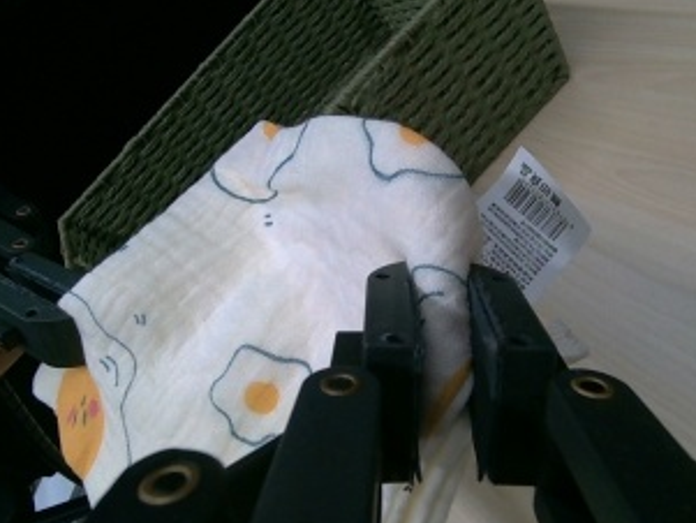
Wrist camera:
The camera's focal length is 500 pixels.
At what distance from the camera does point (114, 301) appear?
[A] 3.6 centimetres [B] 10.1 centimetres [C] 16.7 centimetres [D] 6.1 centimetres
C
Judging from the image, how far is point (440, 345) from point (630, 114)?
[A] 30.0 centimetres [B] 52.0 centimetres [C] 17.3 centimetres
A
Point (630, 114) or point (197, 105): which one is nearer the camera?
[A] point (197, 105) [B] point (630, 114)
B
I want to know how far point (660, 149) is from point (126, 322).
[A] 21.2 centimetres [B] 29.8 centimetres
B
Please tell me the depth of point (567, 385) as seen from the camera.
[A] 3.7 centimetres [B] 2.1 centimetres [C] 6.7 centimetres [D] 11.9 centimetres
C
